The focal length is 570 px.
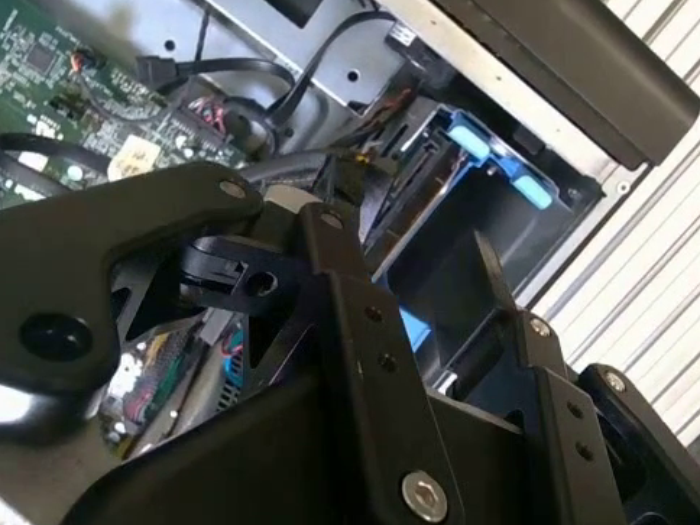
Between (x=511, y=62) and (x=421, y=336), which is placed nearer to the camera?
(x=511, y=62)

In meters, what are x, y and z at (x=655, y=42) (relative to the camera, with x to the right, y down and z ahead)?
(0.191, -0.137, 0.340)

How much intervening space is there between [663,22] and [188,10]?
28.3cm

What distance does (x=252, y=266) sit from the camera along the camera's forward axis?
0.352 ft

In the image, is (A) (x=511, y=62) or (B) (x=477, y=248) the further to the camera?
(A) (x=511, y=62)

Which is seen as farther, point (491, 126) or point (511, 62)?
point (491, 126)

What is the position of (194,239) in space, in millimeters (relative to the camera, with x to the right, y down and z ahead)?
(-26, -4, 99)

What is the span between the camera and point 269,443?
0.071 m

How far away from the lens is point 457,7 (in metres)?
0.179

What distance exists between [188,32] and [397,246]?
7.62 inches

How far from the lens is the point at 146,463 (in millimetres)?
63

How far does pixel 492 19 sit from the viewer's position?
0.590 feet

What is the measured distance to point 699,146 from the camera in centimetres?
36.3

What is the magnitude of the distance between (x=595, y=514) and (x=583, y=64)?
15.5cm

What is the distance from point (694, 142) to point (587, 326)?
144 mm

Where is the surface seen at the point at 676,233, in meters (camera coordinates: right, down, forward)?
(0.227, -0.020, 0.383)

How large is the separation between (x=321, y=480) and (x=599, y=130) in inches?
6.62

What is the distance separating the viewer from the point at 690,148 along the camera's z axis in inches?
14.30

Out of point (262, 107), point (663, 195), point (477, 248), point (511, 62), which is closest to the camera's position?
point (477, 248)

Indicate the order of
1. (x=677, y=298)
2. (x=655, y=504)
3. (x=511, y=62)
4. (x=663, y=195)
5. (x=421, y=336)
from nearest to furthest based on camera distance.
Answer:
(x=655, y=504), (x=511, y=62), (x=421, y=336), (x=663, y=195), (x=677, y=298)

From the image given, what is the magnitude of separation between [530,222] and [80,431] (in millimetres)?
216

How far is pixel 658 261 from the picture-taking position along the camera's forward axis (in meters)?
0.391

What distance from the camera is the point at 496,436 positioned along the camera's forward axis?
90 millimetres
